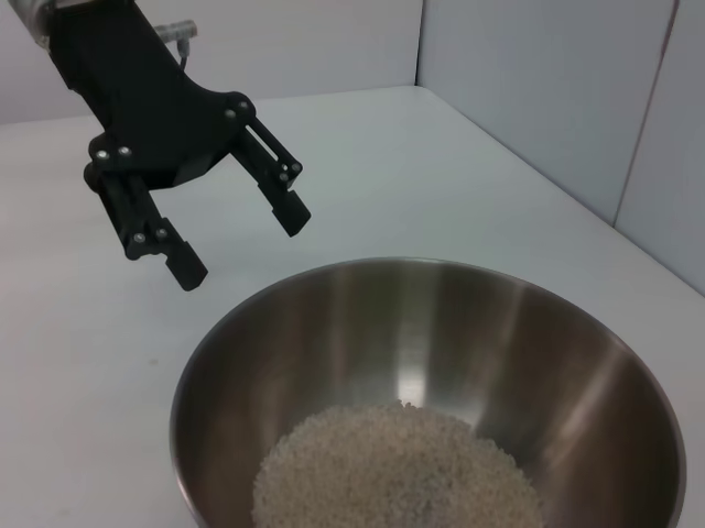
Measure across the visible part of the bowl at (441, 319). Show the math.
Actual size ≈ 22.1 cm
Opposite edges: (175, 393), (664, 393)
Size in the image = 664 − 175 = 489 px
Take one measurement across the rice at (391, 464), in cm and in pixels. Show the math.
Actual size ≈ 13.6 cm
Opposite edges: (261, 464), (516, 464)
Size in the image = 516 − 261 = 255 px
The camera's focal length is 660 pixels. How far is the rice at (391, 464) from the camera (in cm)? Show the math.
Distance = focal length × actual size ÷ size in the image = 660 × 13.6 ÷ 255 = 35.2 cm
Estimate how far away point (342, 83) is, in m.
0.872
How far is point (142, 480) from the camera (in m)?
0.366
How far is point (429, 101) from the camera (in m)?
0.853
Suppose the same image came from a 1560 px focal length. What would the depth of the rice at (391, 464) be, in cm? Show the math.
Distance = focal length × actual size ÷ size in the image = 1560 × 13.6 ÷ 255 = 83.2 cm
